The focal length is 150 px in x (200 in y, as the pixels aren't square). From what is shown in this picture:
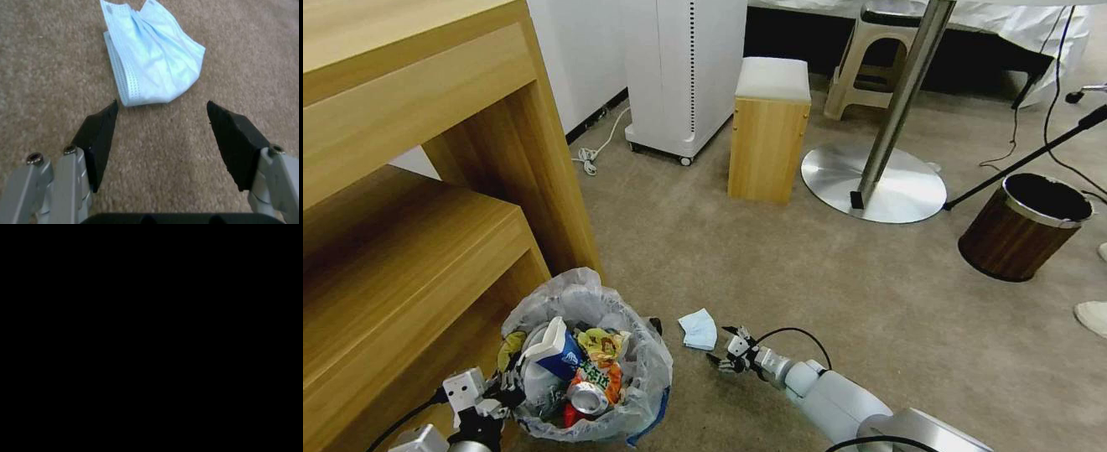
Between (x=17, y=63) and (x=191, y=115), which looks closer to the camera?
(x=17, y=63)

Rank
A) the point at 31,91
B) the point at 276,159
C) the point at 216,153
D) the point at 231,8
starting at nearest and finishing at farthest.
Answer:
the point at 276,159
the point at 31,91
the point at 216,153
the point at 231,8

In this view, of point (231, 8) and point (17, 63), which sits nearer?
point (17, 63)

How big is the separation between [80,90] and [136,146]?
6.2 cm

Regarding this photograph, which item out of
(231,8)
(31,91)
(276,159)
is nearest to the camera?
(276,159)

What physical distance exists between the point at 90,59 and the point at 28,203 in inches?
4.45

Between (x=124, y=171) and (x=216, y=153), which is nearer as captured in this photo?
(x=124, y=171)

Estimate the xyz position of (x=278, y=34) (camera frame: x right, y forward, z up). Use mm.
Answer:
(327, 387, 148)

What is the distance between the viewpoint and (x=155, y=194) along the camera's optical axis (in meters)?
0.125

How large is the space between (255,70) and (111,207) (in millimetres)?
282

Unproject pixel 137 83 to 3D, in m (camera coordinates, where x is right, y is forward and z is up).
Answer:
(-0.010, 0.126, 0.017)

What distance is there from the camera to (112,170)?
4.74 inches

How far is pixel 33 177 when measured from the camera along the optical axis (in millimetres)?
67

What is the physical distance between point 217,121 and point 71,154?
0.099m

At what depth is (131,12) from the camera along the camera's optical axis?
15.9 centimetres

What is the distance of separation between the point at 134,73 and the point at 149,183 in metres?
0.070

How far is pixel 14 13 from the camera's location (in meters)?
0.141

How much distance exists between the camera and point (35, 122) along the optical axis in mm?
114

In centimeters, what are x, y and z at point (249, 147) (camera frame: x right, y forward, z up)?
(5.5, 8.3, -1.4)

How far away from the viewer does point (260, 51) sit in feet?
1.000

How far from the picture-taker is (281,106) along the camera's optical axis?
0.252 meters

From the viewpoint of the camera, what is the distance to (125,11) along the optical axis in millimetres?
156
